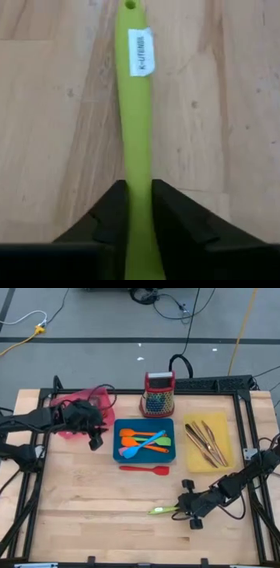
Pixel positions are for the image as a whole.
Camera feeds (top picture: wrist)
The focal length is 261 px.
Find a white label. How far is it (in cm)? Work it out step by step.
Location: (140, 52)
Endpoints: (129, 52), (153, 51)
Apparent size = sqrt((153 - 129)^2 + (52 - 51)^2) = 24 px
Real size ≈ 1.1 cm
Depth = focal length * real size / apparent size = 261 * 1.1 / 24 = 12.0 cm
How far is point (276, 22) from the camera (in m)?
0.126
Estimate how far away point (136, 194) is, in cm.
10.1
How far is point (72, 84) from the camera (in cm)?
12.3
